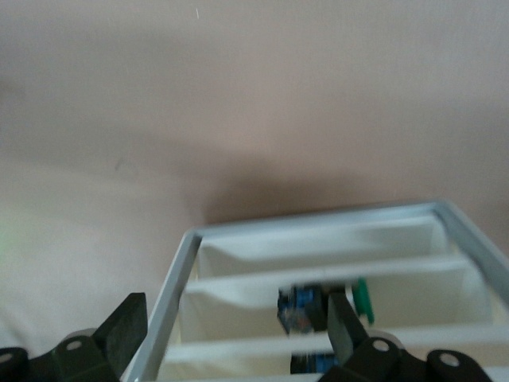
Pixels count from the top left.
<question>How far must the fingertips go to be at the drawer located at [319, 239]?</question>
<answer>18.5 centimetres</answer>
